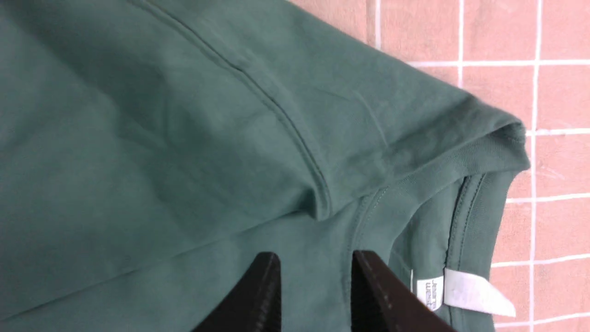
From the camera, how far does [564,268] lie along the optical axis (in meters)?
0.282

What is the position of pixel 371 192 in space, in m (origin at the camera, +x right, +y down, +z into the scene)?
(0.039, 0.011, 0.244)

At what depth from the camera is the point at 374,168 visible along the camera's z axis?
0.791ft

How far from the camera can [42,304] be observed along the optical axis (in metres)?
0.217

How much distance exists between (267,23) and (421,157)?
11.1cm

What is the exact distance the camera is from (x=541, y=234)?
278 mm

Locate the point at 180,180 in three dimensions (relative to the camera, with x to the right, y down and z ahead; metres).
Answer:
(-0.065, 0.003, 0.221)

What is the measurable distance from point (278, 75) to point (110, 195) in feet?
0.350

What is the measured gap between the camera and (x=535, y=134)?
264mm

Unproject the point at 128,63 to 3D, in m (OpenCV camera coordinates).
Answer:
(-0.085, -0.053, 0.203)

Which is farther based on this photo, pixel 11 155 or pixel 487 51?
pixel 487 51

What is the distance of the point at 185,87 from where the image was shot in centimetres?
21.1

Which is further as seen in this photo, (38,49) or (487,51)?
(487,51)

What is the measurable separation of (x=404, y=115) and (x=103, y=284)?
188 millimetres

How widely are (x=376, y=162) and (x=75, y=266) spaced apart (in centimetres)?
17.1

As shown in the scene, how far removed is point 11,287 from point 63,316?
29mm

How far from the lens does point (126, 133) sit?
0.211 metres

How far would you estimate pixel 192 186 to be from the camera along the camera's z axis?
0.732ft

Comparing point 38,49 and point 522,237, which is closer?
point 38,49

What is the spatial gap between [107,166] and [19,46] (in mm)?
66

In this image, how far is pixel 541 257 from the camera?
0.279m
